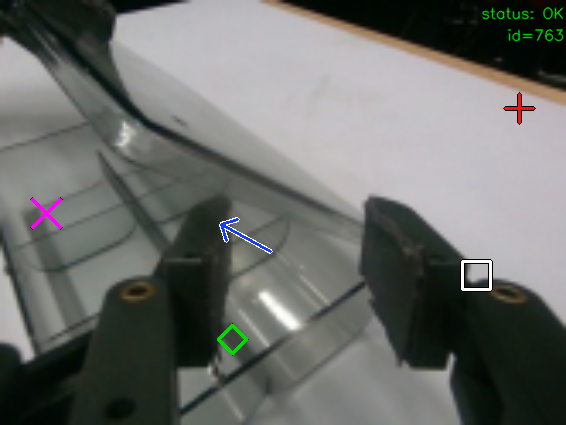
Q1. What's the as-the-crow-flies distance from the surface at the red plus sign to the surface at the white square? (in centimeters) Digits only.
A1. 21.7

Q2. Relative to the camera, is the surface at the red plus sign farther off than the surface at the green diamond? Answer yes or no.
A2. yes

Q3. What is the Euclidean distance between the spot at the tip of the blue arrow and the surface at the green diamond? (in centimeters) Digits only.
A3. 9.9

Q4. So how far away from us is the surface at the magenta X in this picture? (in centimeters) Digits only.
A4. 22.5

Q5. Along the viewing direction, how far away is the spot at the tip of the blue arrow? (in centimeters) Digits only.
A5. 8.8

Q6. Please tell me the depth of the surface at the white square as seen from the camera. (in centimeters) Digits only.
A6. 20.6

